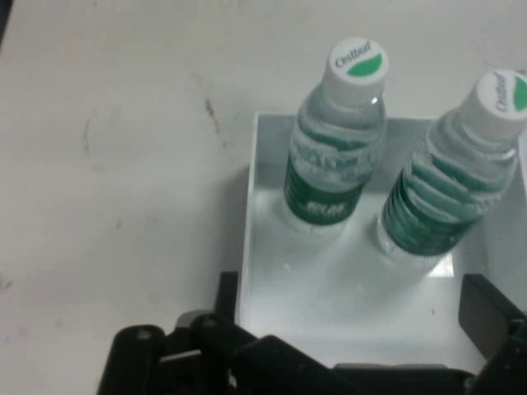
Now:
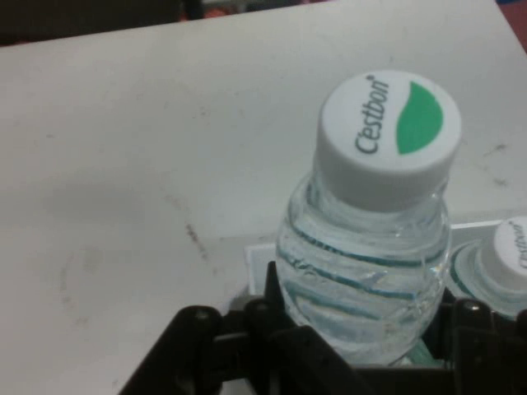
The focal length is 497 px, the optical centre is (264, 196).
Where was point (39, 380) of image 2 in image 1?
[54, 210]
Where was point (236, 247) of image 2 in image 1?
[249, 125]
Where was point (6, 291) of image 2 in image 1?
[34, 133]
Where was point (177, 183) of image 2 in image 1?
[202, 60]
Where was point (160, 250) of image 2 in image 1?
[178, 118]
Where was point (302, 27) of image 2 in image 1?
out of view
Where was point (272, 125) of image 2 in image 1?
[302, 20]
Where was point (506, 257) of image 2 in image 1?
[485, 100]
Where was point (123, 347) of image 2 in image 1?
[132, 195]
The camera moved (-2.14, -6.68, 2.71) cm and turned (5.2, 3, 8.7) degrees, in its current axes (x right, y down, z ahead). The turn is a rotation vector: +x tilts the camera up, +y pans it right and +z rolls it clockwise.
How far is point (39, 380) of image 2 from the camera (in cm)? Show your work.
Same point in image 1: (54, 210)
Lens distortion: small
Corrected for the turn = (54, 210) rotated by (-5.2, -3, -8.7) degrees = (29, 291)
Parallax in y = 291 - 380 = -89 px
Pixels from centre = 291 - 196 = 95 px
Depth = (focal length · move down - pixels from centre · move ahead) / parallax = (497 · (-6.68) - 95 · 2.71) / (-89) = (-3319.96 - 257.45) / (-89) = -3577.41 / (-89) = 40.2 cm
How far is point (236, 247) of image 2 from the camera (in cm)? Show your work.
Same point in image 1: (249, 125)
Lens distortion: small
Corrected for the turn = (249, 125) rotated by (-5.2, -3, -8.7) degrees = (216, 175)
Parallax in y = 175 - 247 = -72 px
Pixels from centre = 175 - 196 = -21 px
Depth = (focal length · move down - pixels from centre · move ahead) / parallax = (497 · (-6.68) - (-21) · 2.71) / (-72) = (-3319.96 - (-56.91)) / (-72) = -3263.05 / (-72) = 45.3 cm
